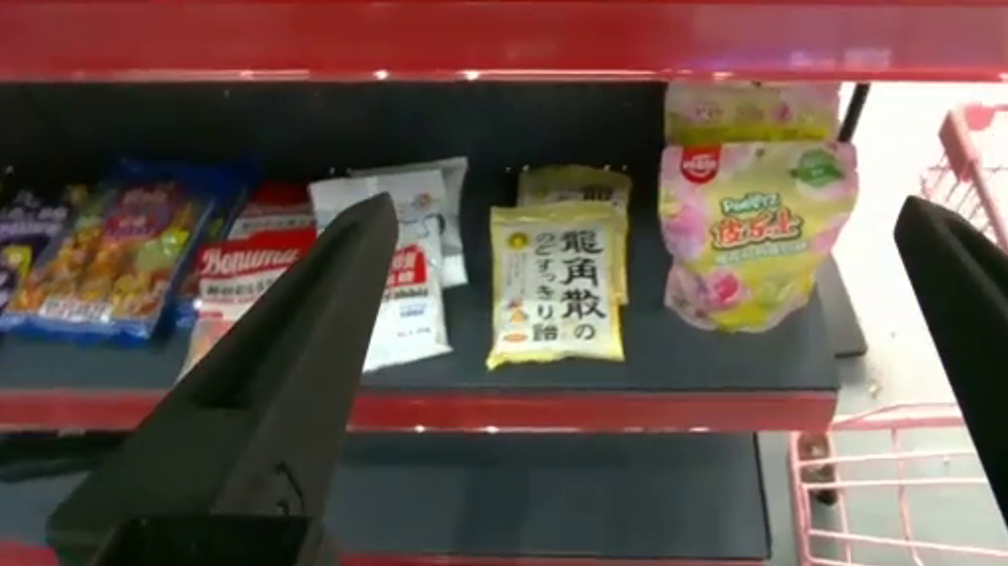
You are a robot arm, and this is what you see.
Query: What does the yellow packet at [552, 240] measure across (centimeters)? No need to be exact.
Result: 12 cm
Query: How far does the camera sit from the yellow packet at [552, 240] (centimeters)? No need to be exact.
Result: 69 cm
